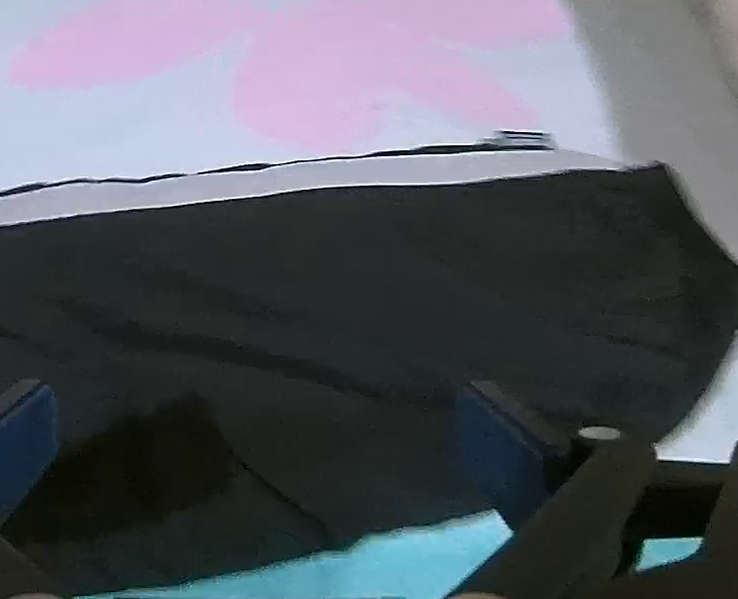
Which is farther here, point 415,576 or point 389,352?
point 389,352

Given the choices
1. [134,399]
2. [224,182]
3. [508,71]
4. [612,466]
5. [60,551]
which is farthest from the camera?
[508,71]

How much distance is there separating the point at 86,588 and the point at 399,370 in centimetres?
12.2

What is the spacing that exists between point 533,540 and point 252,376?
0.18 meters

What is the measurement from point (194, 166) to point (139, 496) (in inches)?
5.10

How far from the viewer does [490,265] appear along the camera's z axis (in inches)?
11.01

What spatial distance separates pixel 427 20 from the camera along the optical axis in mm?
349

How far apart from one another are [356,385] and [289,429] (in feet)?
0.09

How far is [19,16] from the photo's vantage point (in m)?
0.31

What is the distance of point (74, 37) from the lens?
30.8cm

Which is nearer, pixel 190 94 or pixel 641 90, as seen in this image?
pixel 190 94

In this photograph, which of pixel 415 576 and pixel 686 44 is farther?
pixel 686 44

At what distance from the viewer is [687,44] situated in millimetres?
380

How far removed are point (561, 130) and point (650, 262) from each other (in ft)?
0.24

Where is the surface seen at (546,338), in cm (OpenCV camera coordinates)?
(6.5, 1.5, 26.8)

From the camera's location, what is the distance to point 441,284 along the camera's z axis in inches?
10.68

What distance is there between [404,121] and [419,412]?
0.13 m

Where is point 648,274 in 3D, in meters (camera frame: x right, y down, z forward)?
(0.114, -0.008, 0.290)

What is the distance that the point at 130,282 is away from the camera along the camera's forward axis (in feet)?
0.82

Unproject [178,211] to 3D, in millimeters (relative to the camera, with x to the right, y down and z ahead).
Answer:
(-70, -32, 269)

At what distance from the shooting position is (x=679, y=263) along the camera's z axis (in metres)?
0.30

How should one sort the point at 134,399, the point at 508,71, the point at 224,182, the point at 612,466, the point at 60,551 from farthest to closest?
1. the point at 508,71
2. the point at 224,182
3. the point at 134,399
4. the point at 60,551
5. the point at 612,466

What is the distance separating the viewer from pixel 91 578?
200mm
